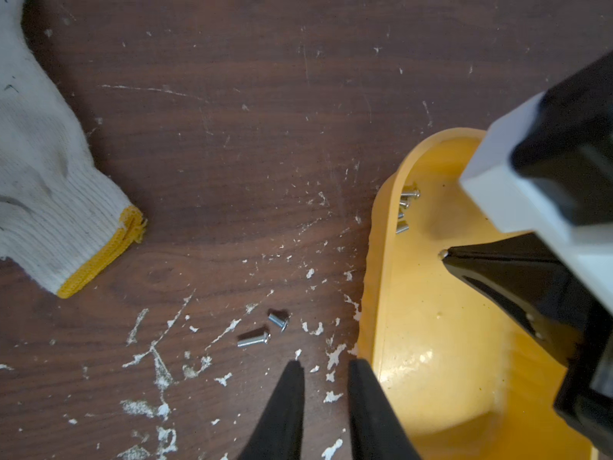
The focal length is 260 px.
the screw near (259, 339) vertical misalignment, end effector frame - Down: 6.8 centimetres.
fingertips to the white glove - Left: 18.1 centimetres, up: 2.3 centimetres, forward: 9.0 centimetres.
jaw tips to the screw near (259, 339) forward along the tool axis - 7.3 centimetres.
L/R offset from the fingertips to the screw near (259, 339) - Left: 4.7 centimetres.
